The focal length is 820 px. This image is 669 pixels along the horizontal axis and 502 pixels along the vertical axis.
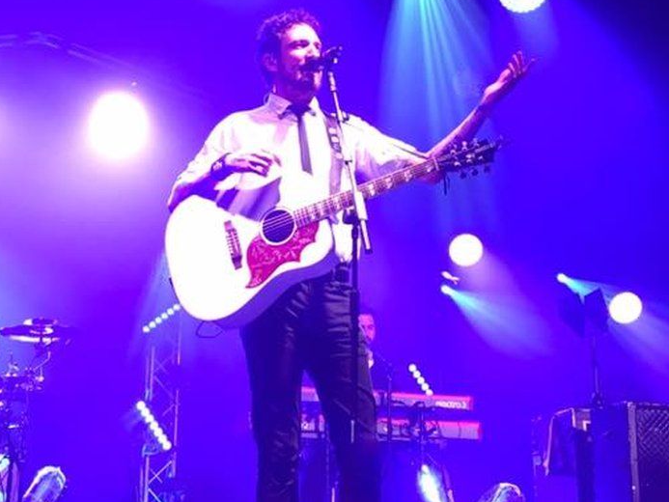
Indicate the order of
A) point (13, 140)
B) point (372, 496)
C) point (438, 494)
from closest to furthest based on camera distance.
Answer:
point (372, 496)
point (438, 494)
point (13, 140)

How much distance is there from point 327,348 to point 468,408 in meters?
6.38

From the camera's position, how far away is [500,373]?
11.0 meters

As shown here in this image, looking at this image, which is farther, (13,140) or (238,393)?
(13,140)

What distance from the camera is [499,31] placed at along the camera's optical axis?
923cm

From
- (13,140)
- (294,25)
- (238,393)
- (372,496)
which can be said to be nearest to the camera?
(372,496)

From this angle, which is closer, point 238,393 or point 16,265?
point 238,393

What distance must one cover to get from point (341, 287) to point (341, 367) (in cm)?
35

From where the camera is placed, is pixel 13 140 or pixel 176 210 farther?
pixel 13 140

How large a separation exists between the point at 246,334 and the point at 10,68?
9.18 metres

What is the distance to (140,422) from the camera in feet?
31.6

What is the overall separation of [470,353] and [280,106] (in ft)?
25.9

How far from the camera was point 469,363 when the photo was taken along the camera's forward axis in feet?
36.6

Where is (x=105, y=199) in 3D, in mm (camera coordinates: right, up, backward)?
(-3440, 777, -12397)

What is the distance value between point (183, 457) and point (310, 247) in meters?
6.65

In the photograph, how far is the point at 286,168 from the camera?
3725mm

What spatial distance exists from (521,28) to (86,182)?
22.3ft

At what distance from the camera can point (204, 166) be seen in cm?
373

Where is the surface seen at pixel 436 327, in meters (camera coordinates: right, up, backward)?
(1.43, -1.07, -11.41)

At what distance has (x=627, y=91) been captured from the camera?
9.64 meters

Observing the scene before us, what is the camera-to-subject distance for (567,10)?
29.3ft

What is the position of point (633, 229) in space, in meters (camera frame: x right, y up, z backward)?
(3.82, 0.28, -10.37)

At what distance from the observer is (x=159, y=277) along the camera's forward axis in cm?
1150
